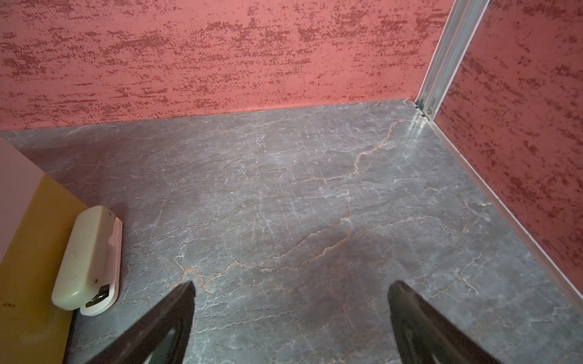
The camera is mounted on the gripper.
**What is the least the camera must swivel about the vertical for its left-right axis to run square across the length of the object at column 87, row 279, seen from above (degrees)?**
23°

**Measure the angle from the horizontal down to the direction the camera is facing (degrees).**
48°

